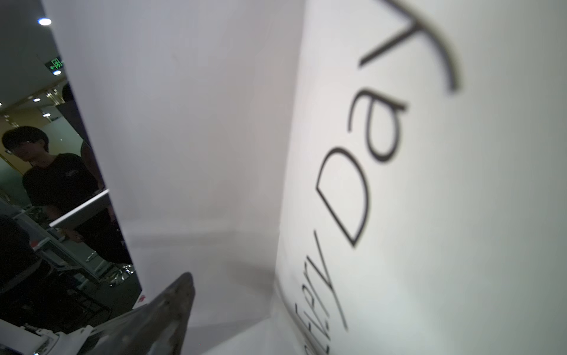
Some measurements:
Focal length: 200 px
Question: How far from the camera would you say pixel (159, 292) is? No need to be exact.
Answer: Around 13 cm.

Question: Given pixel (66, 111) and pixel (454, 340), return the one closer to the camera.
Answer: Pixel (454, 340).

Question: which one closer to camera, pixel (191, 341) or pixel (158, 301)?
Answer: Pixel (158, 301).

Question: Range to pixel (395, 305)? No need to be exact.
Answer: Around 7 cm.

Question: Compute the depth of pixel (413, 310) in camera coordinates. No need to be exact.
Answer: Around 7 cm.

